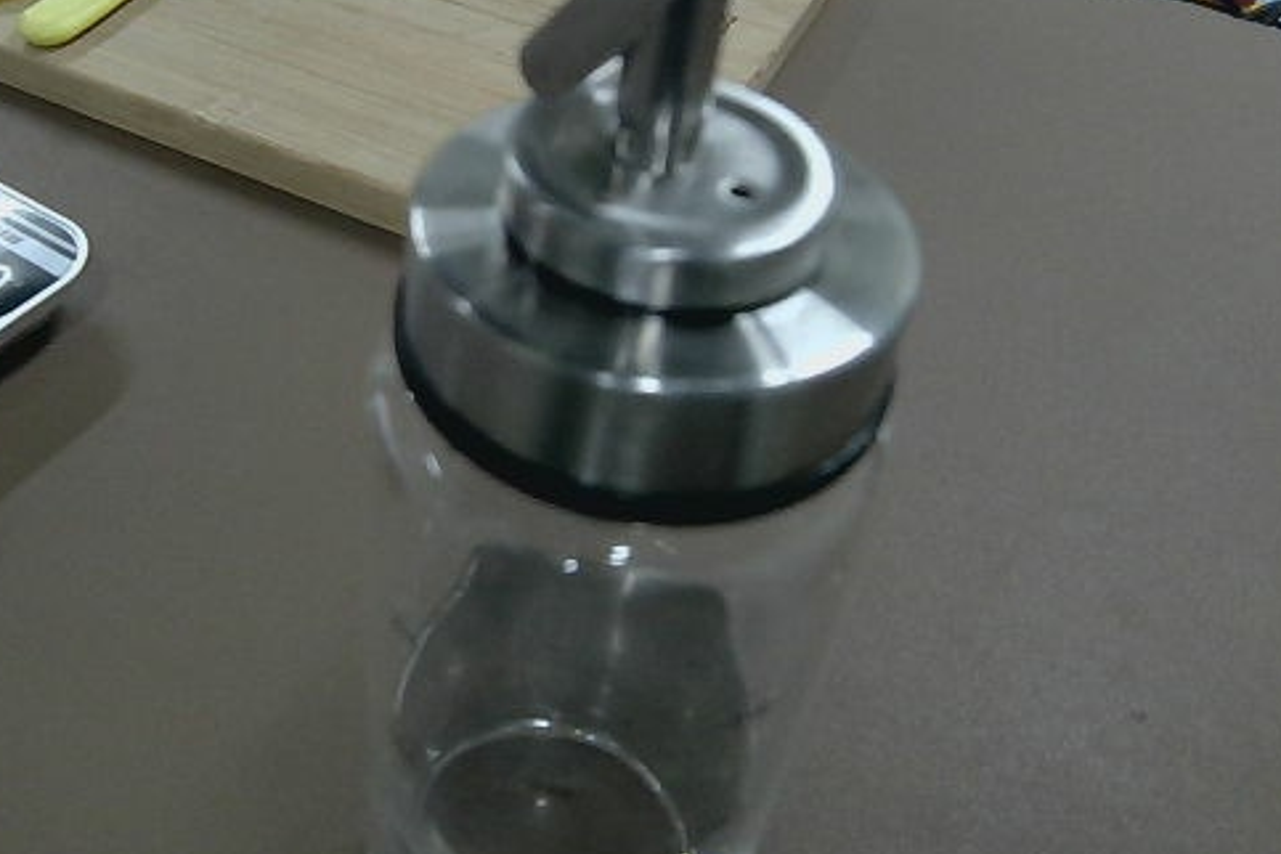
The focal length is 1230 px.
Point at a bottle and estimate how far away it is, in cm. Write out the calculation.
Location: (661, 290)
Edge pixels: (402, 278), (891, 390)
Apparent size = sqrt((891 - 402)**2 + (390 - 278)**2) = 502 px
Actual size ~ 4.8 cm
Depth = focal length * actual size / apparent size = 1230 * 4.8 / 502 = 11.8 cm
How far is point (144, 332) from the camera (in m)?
0.340
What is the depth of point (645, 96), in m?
0.112
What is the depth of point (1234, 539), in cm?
29.8
